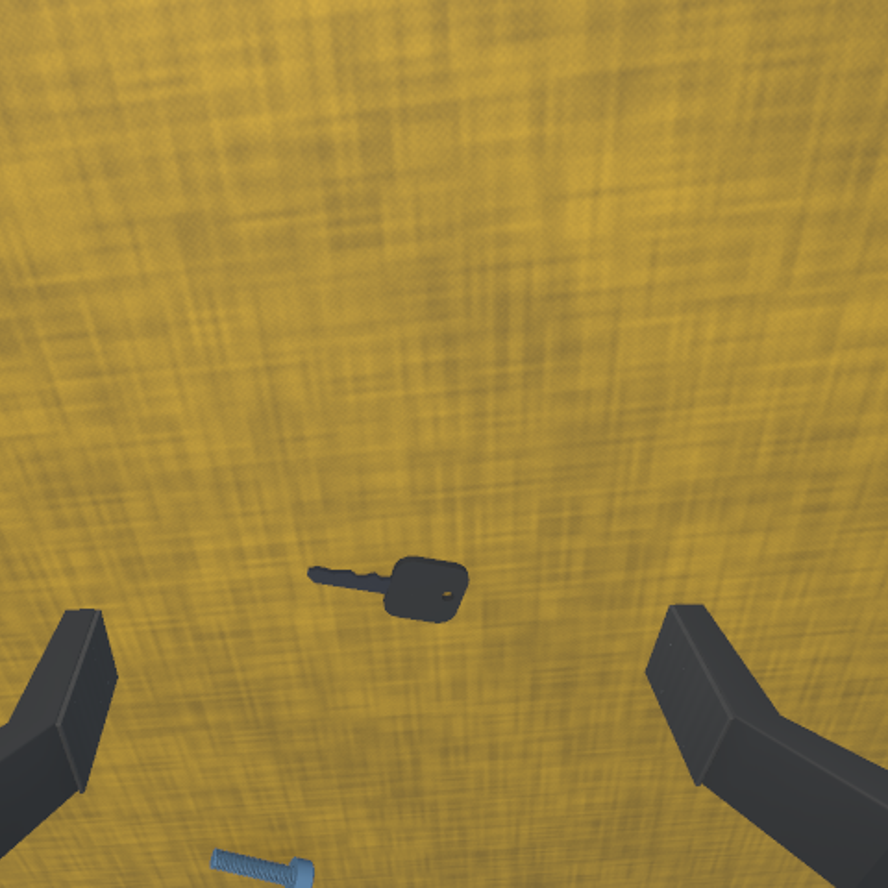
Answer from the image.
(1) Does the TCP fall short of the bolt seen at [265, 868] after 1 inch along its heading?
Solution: Yes.
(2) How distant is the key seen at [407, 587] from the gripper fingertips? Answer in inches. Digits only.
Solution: 3.8
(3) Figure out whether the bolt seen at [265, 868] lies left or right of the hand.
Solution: left
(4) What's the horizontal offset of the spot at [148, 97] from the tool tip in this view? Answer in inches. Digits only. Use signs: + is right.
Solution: -1.9
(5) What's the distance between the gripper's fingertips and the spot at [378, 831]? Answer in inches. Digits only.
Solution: 8.5
